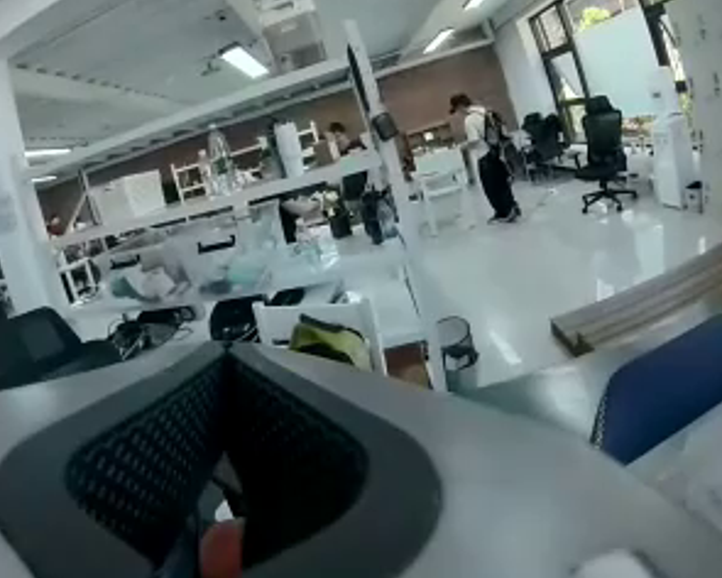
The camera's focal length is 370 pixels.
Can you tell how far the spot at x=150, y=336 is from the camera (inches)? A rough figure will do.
78 inches
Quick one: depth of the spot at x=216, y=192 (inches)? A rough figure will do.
58 inches
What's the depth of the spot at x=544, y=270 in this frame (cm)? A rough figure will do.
313 centimeters
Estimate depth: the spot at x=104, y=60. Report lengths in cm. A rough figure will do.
218 centimeters
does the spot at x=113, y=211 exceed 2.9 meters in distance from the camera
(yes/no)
No
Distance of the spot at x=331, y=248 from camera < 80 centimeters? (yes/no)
No
